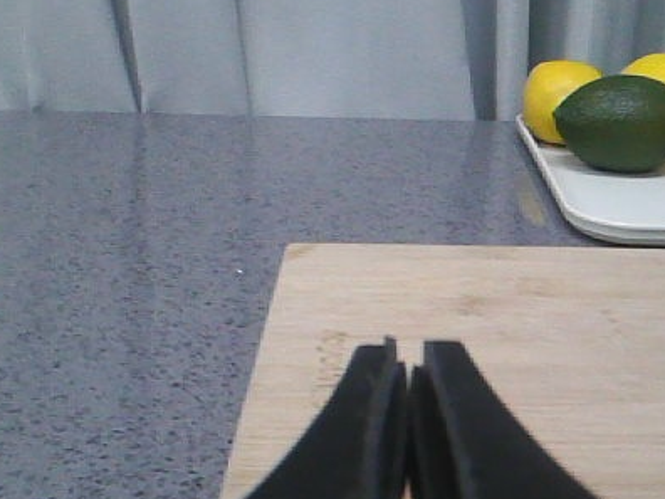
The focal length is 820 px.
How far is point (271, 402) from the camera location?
0.269 meters

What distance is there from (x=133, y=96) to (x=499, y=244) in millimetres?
388

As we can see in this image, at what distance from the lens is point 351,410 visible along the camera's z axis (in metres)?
0.100

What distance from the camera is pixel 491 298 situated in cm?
33.5

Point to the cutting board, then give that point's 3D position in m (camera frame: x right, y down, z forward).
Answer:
[625,395], at (0.098, 0.049, 0.271)

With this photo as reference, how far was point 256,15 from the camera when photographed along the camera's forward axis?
2.201ft

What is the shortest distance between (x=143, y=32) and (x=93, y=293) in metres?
0.346

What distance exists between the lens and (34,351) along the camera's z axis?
13.28 inches

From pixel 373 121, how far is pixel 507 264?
341mm

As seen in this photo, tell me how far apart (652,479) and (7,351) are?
0.794ft

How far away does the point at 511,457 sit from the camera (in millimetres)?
85

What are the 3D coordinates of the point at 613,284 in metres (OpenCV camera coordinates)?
(0.121, 0.015, 0.348)

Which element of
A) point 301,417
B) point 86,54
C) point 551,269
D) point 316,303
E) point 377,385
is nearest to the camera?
point 377,385

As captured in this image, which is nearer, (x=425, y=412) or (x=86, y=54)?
(x=425, y=412)

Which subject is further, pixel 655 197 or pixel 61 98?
pixel 61 98

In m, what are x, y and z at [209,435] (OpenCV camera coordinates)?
(-0.040, 0.061, 0.282)

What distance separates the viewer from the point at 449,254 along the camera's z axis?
377 millimetres

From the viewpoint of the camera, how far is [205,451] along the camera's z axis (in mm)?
274
